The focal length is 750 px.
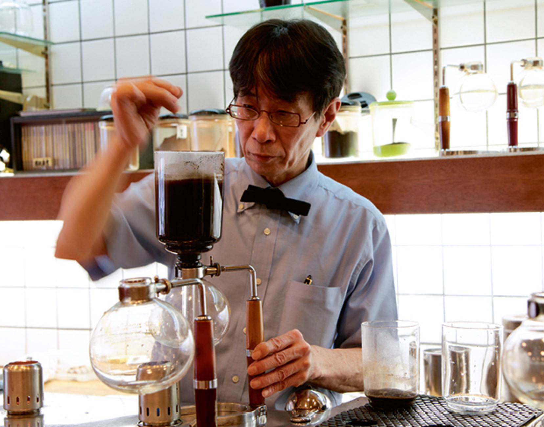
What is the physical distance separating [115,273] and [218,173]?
6.46 ft

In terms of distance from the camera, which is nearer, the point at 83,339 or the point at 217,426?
the point at 217,426

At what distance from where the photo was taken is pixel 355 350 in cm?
162

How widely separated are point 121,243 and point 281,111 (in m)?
0.45

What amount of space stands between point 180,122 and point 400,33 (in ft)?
2.67

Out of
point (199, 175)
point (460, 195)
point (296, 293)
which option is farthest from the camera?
point (460, 195)

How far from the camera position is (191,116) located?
2.53 meters

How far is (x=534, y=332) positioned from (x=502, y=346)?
28 centimetres

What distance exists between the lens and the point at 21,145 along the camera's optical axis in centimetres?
289

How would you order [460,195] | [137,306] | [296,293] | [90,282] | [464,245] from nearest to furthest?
[137,306], [296,293], [460,195], [464,245], [90,282]

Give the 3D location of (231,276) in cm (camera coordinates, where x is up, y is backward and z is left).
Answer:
(-14, -171, 9)

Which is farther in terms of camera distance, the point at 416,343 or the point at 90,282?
the point at 90,282

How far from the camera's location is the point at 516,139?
2.25 meters

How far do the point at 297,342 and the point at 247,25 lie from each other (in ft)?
5.10

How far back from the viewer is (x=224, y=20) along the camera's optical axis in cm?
257

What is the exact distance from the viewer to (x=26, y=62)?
3.13 metres

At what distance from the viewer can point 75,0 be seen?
308cm

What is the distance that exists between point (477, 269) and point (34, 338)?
1.87 metres

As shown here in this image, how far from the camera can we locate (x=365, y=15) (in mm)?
2586

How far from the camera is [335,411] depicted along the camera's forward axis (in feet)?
4.49

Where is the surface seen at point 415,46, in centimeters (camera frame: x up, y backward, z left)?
(56, -255, -49)

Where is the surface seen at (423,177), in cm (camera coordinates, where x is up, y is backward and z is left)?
(11, -221, -45)

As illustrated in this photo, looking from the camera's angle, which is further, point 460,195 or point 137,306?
point 460,195
